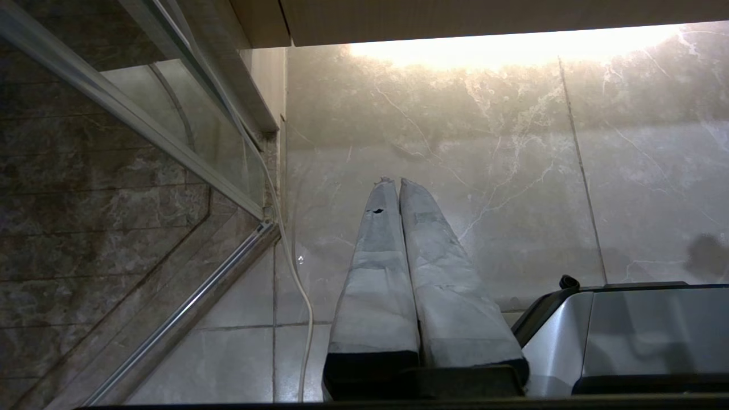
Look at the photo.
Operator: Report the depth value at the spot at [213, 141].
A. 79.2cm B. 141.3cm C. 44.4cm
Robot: C
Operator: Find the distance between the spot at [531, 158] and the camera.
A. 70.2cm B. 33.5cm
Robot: A
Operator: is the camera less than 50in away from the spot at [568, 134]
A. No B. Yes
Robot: B
